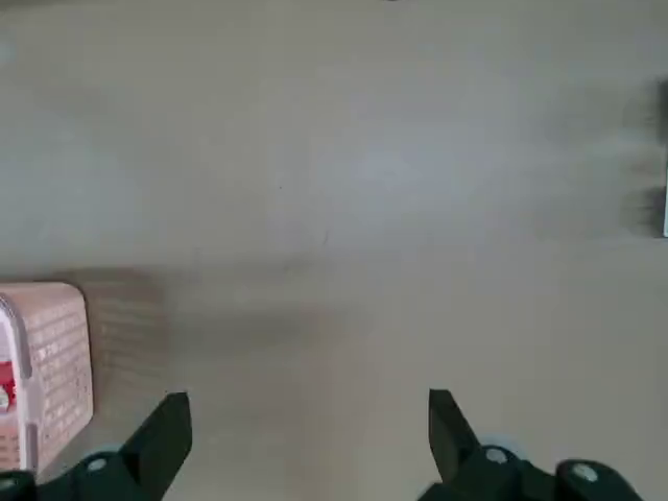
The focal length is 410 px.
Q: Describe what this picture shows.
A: A pink plastic basket with something red inside sits at the left of a smooth, pale grey surface, with two black gripper fingers reaching in from the bottom edge.
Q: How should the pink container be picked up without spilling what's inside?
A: Grip it firmly by its rim or handle and keep it upright.
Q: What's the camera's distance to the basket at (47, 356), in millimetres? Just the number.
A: 505
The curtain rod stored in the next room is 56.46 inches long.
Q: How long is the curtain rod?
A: 56.46 inches
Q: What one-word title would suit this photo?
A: Basket
